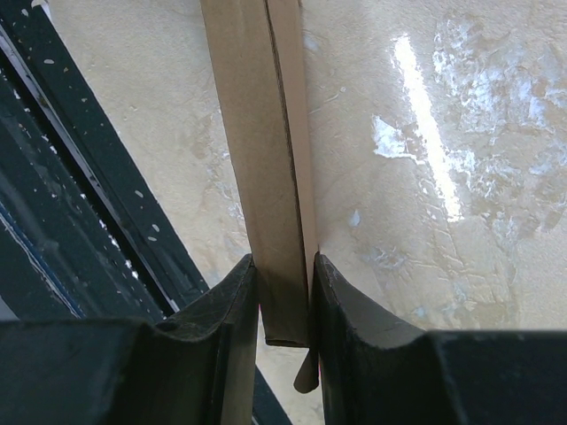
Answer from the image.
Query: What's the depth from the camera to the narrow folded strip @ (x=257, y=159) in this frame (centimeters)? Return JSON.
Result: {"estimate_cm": 11.2}
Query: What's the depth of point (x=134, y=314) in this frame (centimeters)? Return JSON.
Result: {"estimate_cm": 24.8}
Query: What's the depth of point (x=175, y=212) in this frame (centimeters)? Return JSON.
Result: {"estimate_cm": 21.7}
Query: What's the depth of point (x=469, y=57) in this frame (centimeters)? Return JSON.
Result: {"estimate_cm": 16.3}
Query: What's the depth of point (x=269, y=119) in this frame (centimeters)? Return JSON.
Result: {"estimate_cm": 10.6}
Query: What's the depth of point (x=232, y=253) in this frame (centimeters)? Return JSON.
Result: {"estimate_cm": 22.3}
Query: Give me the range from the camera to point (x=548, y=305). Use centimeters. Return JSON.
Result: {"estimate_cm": 20.5}
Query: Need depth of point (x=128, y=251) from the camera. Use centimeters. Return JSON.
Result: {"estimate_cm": 23.4}
